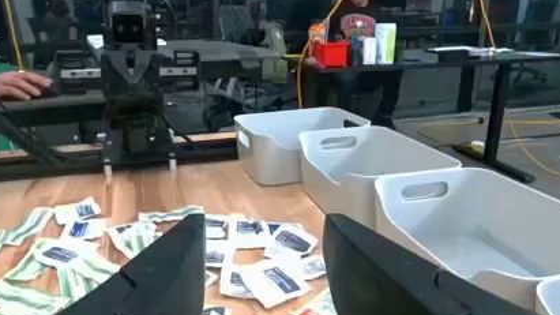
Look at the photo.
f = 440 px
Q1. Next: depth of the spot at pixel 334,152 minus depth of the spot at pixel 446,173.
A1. about 175 millimetres

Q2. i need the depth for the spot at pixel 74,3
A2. about 3136 millimetres

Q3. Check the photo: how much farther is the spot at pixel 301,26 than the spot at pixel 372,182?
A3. about 3190 millimetres

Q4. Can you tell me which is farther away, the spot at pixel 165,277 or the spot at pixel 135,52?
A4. the spot at pixel 135,52

